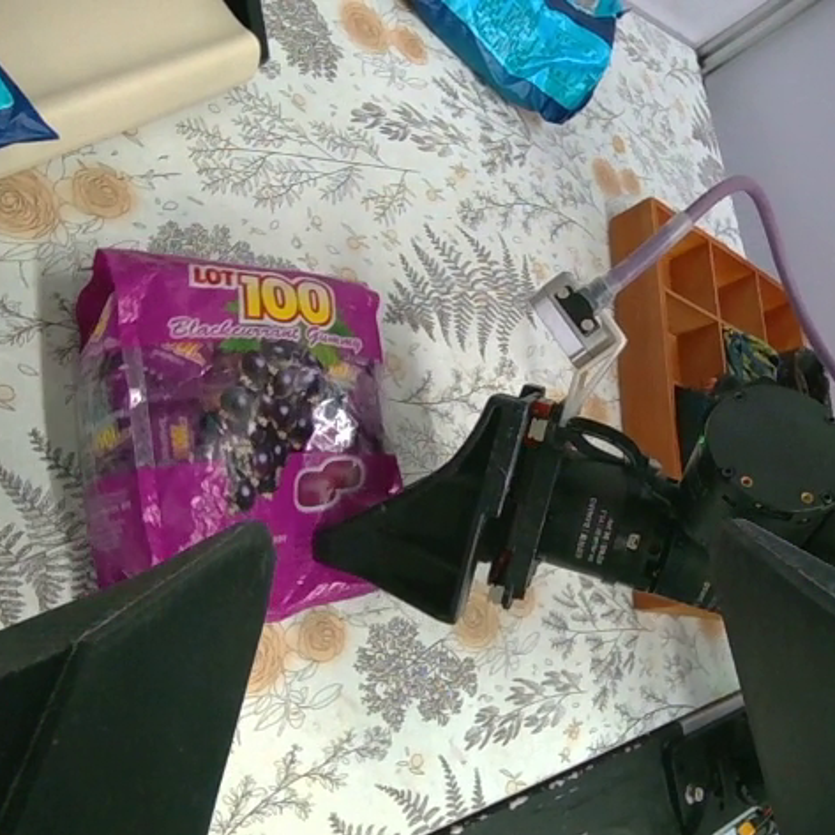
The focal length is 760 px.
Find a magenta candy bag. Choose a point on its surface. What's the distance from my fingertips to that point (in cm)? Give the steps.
Where the fingertips would meet: at (495, 528), depth: about 14.9 cm
Magenta candy bag: at (230, 352), depth: about 32.8 cm
Forward = object depth - fingertip depth = 32.8 - 14.9 = 17.9 cm
Right of the fingertips: about -11.7 cm
Down from the fingertips: about -5.3 cm
Distance = sqrt(forward^2 + right^2 + down^2) = sqrt(17.9^2 + (-11.7)^2 + (-5.3)^2) = 22.0 cm
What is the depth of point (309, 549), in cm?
33.7
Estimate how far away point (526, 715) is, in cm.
47.7
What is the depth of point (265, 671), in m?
0.371
